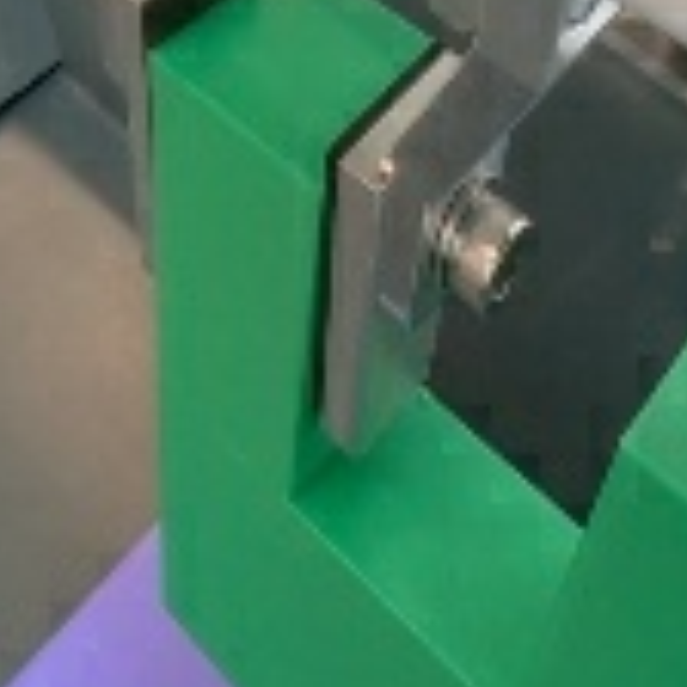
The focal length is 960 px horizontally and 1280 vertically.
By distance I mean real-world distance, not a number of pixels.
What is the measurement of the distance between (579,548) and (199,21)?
7.2cm

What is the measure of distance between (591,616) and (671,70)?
0.27 m

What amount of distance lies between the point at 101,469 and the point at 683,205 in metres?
0.25

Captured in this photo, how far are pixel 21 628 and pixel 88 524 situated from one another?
0.05m

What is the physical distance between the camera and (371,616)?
14.7cm

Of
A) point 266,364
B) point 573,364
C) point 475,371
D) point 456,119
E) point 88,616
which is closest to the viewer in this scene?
point 456,119

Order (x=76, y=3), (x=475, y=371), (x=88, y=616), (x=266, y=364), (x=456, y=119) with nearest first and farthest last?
(x=456, y=119)
(x=266, y=364)
(x=88, y=616)
(x=475, y=371)
(x=76, y=3)

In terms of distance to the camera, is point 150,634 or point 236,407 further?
point 150,634

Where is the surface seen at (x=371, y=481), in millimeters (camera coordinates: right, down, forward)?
(4, 17, 157)

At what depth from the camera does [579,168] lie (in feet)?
1.26

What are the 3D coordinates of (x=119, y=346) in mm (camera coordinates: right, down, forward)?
(-109, 1, 459)

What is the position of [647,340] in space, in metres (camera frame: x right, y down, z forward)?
(0.117, 0.000, 0.391)

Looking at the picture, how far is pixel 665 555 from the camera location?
10.6 centimetres

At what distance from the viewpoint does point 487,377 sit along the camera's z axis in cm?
45.0

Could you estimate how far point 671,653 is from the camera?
110 millimetres

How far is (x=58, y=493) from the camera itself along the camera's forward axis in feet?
1.36

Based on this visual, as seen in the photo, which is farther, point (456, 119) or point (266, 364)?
point (266, 364)

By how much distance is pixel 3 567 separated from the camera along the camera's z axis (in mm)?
393

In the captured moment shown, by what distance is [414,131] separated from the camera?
0.378ft

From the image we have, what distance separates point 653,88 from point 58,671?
0.844ft

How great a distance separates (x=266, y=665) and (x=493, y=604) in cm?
5.0

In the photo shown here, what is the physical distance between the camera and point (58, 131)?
1.725 ft

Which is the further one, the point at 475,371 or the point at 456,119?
the point at 475,371
